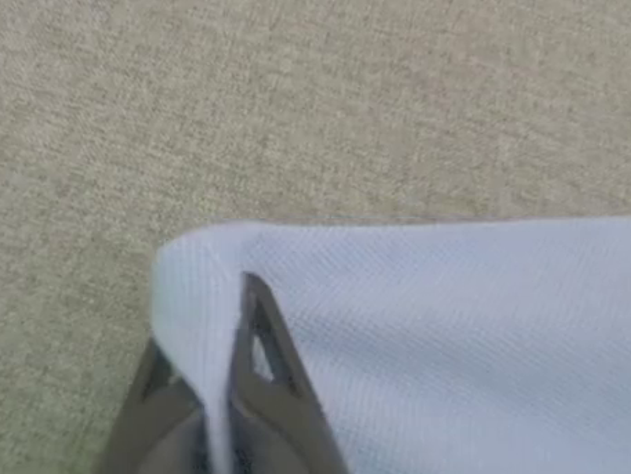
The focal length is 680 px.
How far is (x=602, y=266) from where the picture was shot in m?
0.14

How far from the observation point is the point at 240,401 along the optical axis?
7.7 centimetres

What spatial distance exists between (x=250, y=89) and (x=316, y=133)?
0.02 meters

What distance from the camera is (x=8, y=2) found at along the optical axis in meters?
0.14

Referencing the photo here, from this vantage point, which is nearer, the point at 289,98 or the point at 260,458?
the point at 260,458

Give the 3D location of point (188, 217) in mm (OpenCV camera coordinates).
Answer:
(-24, -4, 126)

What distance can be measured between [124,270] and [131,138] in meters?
0.03

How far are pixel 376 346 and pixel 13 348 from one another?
6.2 cm

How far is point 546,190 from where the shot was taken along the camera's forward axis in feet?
0.50

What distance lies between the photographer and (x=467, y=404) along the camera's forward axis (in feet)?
0.40

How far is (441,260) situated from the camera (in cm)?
13.0

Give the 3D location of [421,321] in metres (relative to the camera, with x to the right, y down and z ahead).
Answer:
(0.018, 0.015, 0.122)

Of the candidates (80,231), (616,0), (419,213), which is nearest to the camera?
(80,231)

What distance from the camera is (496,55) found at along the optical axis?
16.7cm

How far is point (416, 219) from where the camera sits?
139mm

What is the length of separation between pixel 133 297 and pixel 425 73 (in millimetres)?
85

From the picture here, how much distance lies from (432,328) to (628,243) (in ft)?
0.17

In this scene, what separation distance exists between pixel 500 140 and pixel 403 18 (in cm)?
3.8

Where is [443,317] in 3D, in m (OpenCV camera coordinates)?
(0.022, 0.014, 0.124)

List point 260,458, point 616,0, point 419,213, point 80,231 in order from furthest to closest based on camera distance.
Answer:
1. point 616,0
2. point 419,213
3. point 80,231
4. point 260,458

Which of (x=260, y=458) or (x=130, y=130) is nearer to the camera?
(x=260, y=458)

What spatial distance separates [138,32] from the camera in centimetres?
14.4

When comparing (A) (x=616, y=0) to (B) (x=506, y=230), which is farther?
(A) (x=616, y=0)
